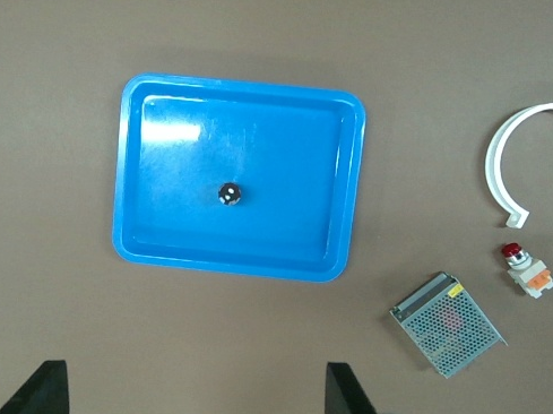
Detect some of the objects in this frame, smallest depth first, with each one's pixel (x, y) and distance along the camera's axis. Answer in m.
- black dotted ball: [230, 193], 0.594 m
- metal power supply: [441, 317], 0.613 m
- blue plastic tray: [233, 177], 0.636 m

